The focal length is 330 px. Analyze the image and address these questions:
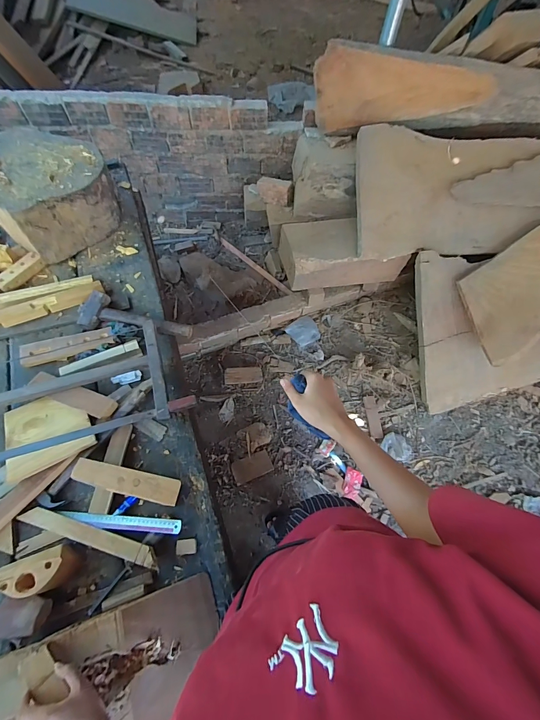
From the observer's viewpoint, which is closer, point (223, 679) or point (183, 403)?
point (223, 679)

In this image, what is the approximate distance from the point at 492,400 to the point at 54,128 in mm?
2469

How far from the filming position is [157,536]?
765mm

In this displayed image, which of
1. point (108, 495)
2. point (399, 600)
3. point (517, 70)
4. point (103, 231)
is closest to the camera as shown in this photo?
point (399, 600)

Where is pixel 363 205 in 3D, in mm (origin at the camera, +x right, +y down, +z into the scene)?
(404, -671, 1446)

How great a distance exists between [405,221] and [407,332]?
1.889 feet

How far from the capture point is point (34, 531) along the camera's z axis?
0.771 meters

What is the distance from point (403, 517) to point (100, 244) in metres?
1.228

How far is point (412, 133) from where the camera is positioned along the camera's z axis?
142.8 cm

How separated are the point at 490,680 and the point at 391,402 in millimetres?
1536

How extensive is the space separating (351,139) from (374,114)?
0.422 ft

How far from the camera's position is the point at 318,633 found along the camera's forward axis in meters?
0.238

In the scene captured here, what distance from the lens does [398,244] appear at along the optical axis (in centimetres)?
148.6

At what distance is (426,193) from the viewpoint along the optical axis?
146.3 centimetres

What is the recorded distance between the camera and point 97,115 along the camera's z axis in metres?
1.527

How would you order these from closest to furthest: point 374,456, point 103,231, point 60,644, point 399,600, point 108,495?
point 399,600 < point 374,456 < point 60,644 < point 108,495 < point 103,231

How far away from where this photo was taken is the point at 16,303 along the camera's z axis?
3.254 feet

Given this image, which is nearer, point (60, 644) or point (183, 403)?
point (60, 644)

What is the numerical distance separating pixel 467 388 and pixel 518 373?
0.871ft

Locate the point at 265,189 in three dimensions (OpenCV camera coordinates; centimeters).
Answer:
(-2.5, -87.9, 171.9)

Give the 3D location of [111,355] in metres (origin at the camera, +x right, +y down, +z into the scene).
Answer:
(-0.458, -0.013, 0.965)

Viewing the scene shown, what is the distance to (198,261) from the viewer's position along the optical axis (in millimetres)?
1821

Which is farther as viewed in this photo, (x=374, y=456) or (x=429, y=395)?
(x=429, y=395)
